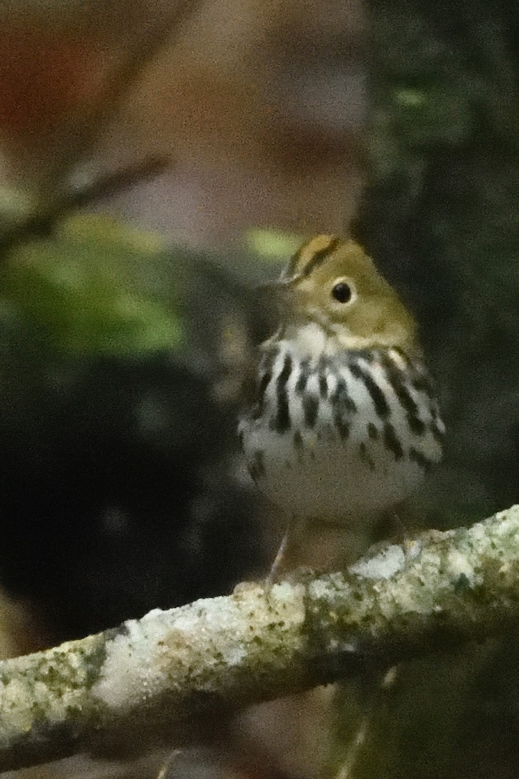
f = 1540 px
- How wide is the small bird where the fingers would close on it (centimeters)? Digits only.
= 4.9
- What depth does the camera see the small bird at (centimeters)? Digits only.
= 41.9
